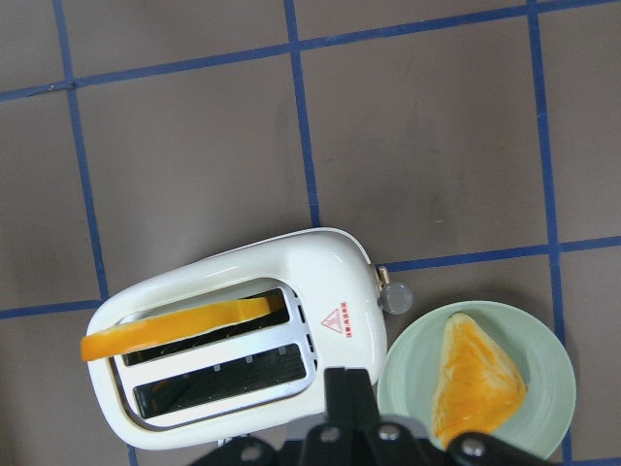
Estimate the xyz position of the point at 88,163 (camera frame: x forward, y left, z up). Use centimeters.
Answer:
(49.0, 24.3, 7.6)

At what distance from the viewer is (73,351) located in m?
0.52

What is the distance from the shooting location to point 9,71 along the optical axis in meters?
0.49

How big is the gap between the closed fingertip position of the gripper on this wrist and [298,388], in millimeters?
177

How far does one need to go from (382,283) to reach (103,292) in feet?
1.02

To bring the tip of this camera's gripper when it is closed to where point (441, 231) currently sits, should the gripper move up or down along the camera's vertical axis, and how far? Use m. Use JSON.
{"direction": "up", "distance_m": 0.059}

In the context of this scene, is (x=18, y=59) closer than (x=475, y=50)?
No

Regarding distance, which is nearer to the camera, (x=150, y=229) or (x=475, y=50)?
(x=475, y=50)

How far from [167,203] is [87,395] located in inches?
9.68

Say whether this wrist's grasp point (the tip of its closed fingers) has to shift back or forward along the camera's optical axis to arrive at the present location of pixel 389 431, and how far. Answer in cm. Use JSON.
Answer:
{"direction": "back", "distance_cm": 4.8}

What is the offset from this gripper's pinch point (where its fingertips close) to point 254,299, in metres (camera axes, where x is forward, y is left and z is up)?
(0.151, 0.052, 0.012)

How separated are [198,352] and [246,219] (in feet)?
0.60

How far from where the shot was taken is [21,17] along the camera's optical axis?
0.48 m

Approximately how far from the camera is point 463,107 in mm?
456

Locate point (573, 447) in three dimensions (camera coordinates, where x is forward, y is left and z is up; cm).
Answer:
(48.3, -28.2, -23.1)

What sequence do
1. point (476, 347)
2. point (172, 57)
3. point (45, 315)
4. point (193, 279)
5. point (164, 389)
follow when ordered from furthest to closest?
1. point (45, 315)
2. point (172, 57)
3. point (476, 347)
4. point (164, 389)
5. point (193, 279)

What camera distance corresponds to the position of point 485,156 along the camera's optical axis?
1.508 feet

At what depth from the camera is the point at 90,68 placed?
480 millimetres

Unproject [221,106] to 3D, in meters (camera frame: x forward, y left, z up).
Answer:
(0.474, 0.095, 0.133)

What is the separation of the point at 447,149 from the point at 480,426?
278mm

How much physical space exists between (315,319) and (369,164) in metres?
0.21

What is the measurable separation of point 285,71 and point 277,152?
3.29 inches

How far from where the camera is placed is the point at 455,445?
10.7 cm

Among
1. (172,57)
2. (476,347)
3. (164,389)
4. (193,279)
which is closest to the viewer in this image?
(193,279)

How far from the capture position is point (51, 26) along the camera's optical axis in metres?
0.48

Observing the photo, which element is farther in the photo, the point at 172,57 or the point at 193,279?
the point at 172,57

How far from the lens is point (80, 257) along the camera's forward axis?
0.50 metres
